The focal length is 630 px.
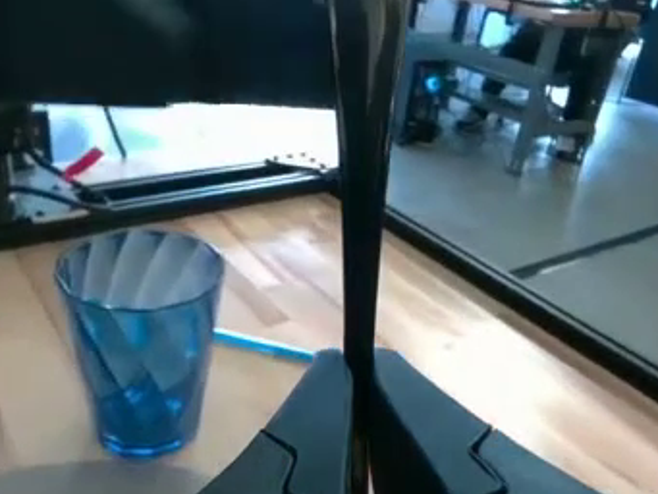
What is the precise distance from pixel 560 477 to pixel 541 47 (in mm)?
3457

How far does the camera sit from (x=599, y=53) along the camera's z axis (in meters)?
3.375

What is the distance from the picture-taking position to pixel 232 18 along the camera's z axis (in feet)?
0.427

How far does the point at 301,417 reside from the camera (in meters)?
0.077

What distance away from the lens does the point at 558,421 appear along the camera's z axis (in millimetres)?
433

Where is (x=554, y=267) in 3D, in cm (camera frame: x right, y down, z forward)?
(89.3, 8.1, 251.4)

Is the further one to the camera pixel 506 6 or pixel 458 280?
pixel 506 6

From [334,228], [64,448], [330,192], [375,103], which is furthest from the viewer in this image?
[330,192]

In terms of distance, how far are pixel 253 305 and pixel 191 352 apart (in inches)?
7.33

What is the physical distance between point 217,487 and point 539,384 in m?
0.445

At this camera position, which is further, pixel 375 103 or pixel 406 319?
pixel 406 319

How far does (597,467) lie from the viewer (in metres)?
0.398

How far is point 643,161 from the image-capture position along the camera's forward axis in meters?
3.871

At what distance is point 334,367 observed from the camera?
9.6cm

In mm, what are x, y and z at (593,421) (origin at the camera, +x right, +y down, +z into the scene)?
(184, 122, 438)

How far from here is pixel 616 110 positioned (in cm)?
475.7

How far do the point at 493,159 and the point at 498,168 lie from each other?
5.25 inches

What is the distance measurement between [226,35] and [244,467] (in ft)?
0.315

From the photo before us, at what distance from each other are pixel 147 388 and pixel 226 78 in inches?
9.25

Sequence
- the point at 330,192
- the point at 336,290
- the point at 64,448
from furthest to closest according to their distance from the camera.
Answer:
the point at 330,192 > the point at 336,290 > the point at 64,448

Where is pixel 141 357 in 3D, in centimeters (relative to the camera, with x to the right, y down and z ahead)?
(-9.5, 5.6, 31.5)

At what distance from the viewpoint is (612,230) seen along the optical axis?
291.4cm
